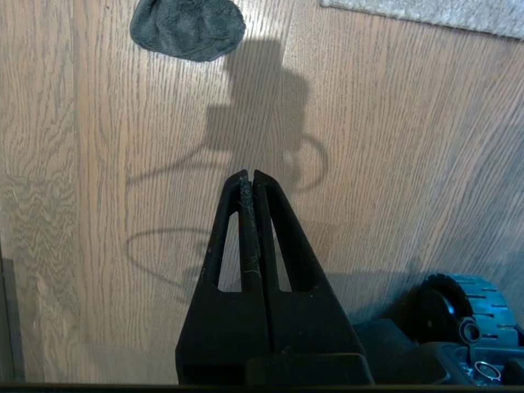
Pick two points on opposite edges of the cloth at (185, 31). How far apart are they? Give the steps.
Real size: about 13.2 cm
Edges: (129, 31), (245, 31)
Size in the image = 245 - 129 = 116 px
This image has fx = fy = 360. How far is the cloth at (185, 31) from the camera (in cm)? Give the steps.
Distance = focal length * real size / size in the image = 360 * 13.2 / 116 = 41.0 cm
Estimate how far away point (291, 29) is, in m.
0.418
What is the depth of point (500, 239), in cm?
52.3
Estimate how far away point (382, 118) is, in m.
0.458
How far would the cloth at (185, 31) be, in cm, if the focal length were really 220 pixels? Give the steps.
Distance = focal length * real size / size in the image = 220 * 13.2 / 116 = 25.0 cm
